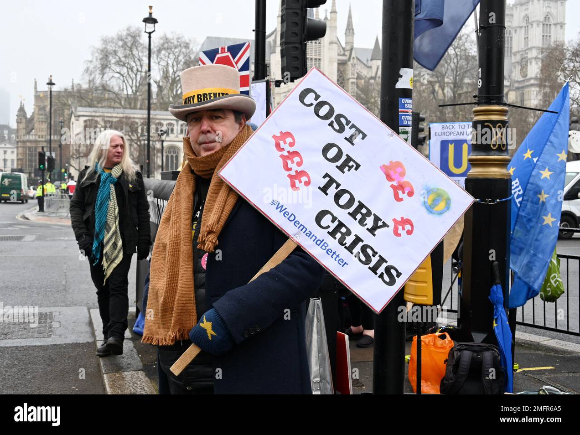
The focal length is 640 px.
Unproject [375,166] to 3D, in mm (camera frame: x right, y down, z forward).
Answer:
(348, -206, 2581)

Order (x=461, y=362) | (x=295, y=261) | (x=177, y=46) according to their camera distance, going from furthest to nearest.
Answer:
(x=177, y=46) > (x=461, y=362) > (x=295, y=261)

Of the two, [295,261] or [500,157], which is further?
[500,157]

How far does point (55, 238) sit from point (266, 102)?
1194 centimetres

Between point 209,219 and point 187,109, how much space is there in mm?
478

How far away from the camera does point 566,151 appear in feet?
15.3

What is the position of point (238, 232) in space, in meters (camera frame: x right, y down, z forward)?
(-0.19, 0.06, 2.40)

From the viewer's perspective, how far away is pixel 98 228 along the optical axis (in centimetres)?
547

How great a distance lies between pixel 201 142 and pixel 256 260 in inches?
21.3

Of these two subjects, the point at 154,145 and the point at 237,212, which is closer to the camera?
the point at 237,212

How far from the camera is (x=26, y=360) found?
539cm

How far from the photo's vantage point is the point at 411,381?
15.1ft

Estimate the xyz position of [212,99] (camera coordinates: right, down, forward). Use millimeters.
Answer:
(-310, -470, 2538)

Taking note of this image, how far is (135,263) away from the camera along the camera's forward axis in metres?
12.1

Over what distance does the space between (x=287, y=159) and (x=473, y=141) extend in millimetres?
2361

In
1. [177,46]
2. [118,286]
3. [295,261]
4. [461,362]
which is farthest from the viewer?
[177,46]

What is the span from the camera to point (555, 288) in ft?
16.2

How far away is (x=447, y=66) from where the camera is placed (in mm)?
56770

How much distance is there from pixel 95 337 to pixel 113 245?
4.16 feet

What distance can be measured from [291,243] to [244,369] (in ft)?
1.64

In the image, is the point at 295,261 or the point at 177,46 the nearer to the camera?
the point at 295,261

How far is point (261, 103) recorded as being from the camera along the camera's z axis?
6.72 meters

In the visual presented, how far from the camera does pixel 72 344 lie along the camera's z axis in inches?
234
